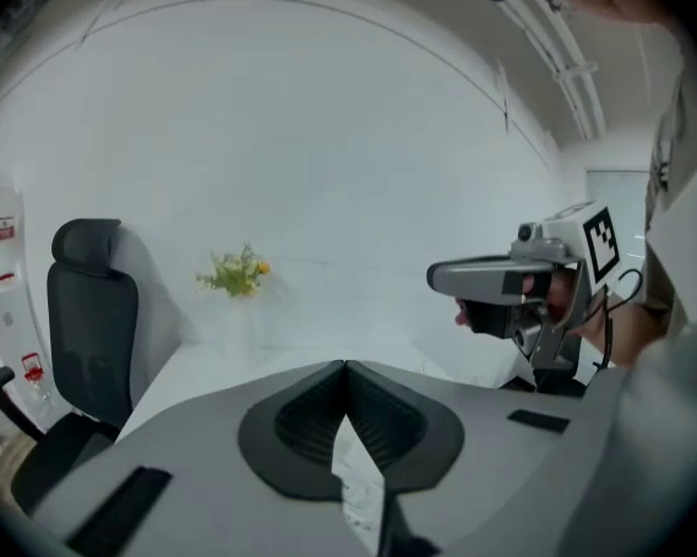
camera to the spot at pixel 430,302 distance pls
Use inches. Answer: 30.0 inches
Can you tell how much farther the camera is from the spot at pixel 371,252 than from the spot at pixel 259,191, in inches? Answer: 6.1 inches
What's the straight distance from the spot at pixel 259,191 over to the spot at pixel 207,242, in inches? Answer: 8.4 inches
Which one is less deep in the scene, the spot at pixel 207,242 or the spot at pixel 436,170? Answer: The spot at pixel 207,242
